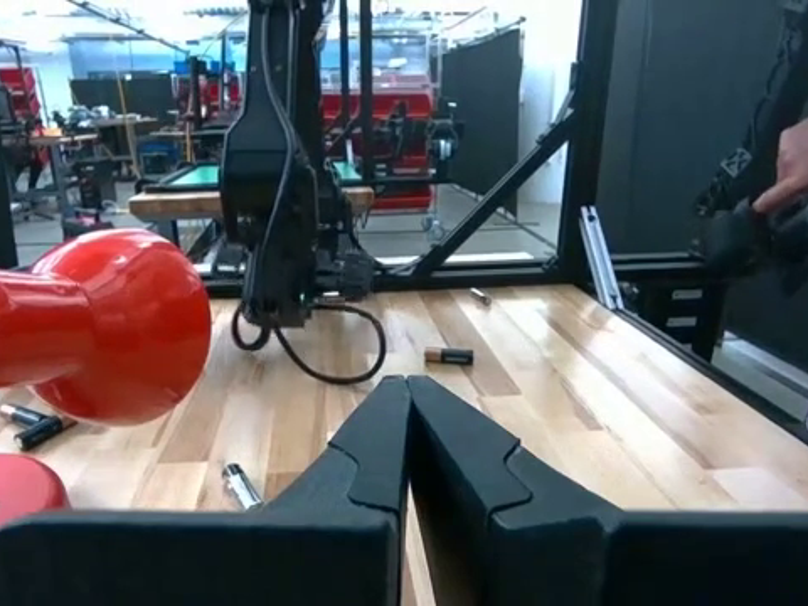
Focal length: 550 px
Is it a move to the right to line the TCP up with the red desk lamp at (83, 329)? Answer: no
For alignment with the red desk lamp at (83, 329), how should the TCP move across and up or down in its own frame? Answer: left 0.153 m, then down 0.049 m
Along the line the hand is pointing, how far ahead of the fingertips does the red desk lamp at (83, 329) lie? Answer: 0.160 m
